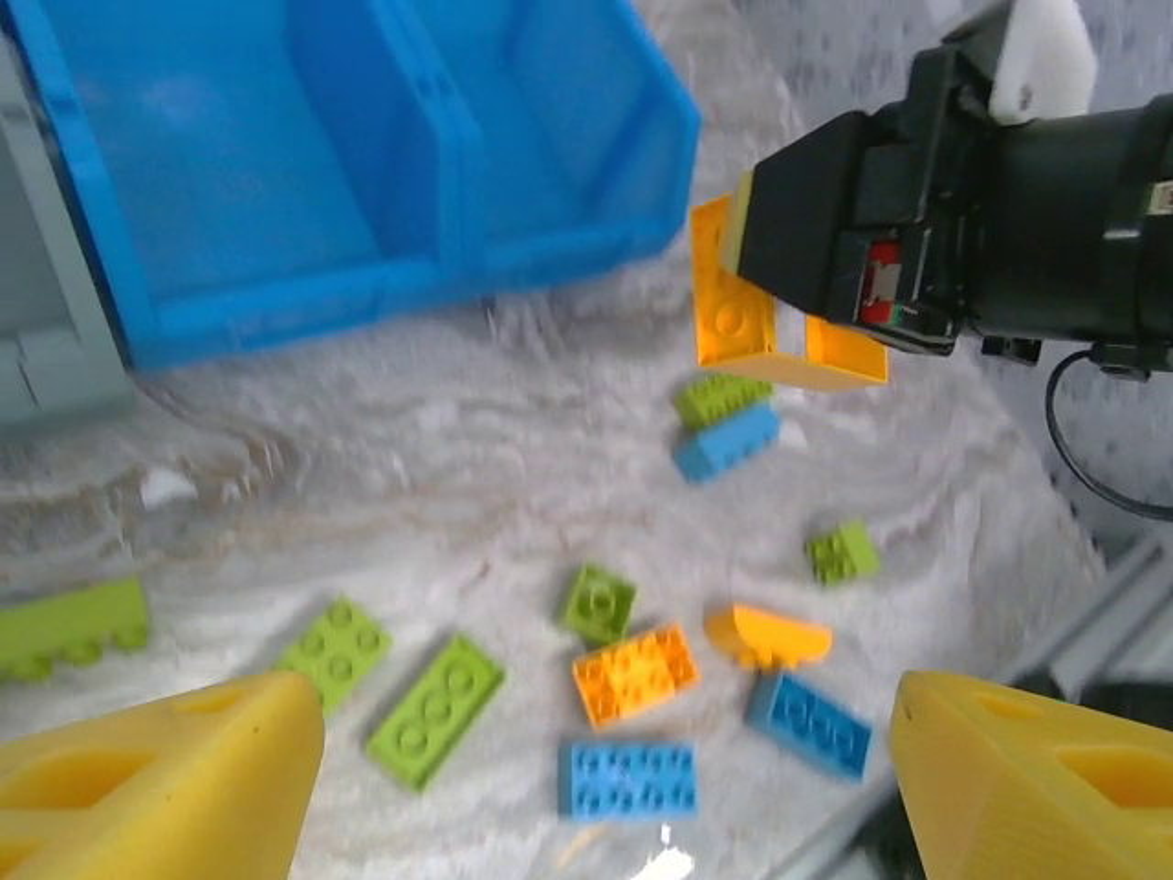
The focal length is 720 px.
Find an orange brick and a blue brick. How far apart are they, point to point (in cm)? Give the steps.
Orange brick: pixel (635, 673), depth ≈ 35.3 cm
Blue brick: pixel (629, 778), depth ≈ 33.1 cm
Difference across the image ≈ 4.2 cm
Depth difference = 35.3 − 33.1 = 2.2 cm
Total distance = √(difference across the image² + depth difference²) = √(4.2² + 2.2²) = 4.7 cm
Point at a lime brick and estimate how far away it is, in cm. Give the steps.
Pixel: (435, 708)
Edges: (388, 772), (483, 651)
Span in the image = √((483 − 388)² + (772 − 651)²) = 154 px
Actual span ≈ 6.4 cm
Distance = focal length × actual span ÷ span in the image = 720 × 6.4 ÷ 154 = 29.9 cm
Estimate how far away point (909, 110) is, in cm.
17.2
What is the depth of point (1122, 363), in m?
0.175
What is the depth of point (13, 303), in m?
0.306
